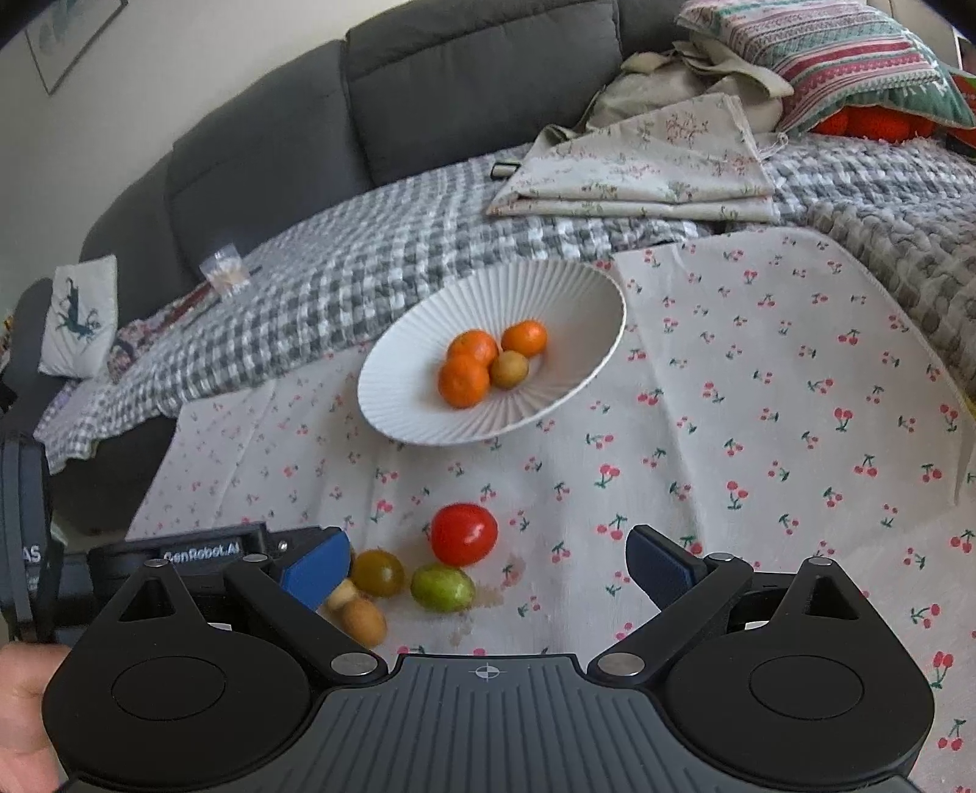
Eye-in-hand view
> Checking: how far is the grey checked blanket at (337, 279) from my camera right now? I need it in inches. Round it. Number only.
19
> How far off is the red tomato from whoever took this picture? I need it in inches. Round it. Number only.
10
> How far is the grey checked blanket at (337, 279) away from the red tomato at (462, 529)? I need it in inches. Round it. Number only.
15
